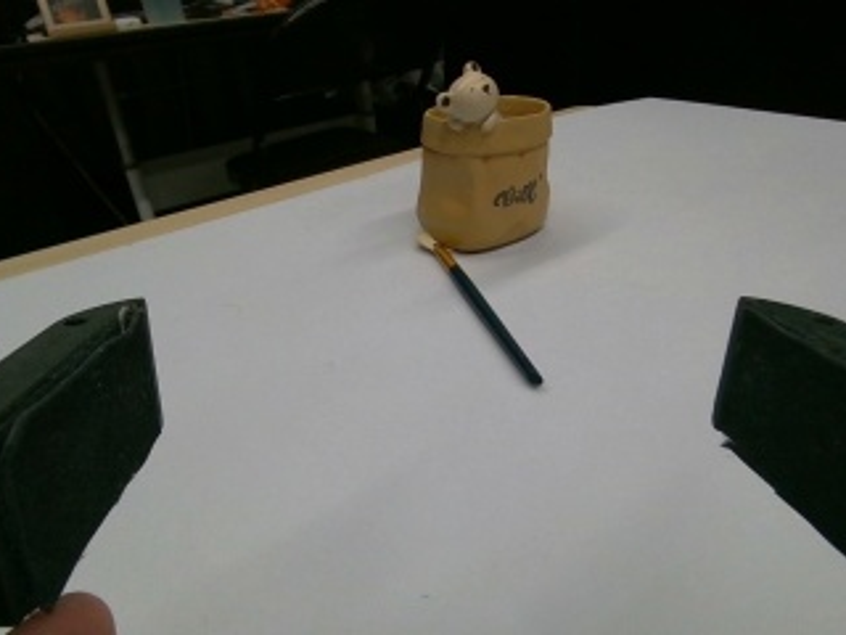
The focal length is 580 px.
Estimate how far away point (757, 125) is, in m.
0.54
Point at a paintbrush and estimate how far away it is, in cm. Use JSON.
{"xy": [429, 244], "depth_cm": 35.7}
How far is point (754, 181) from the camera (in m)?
0.42
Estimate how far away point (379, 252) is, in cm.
36.7
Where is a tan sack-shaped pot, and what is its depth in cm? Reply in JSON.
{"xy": [485, 168], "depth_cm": 32.6}
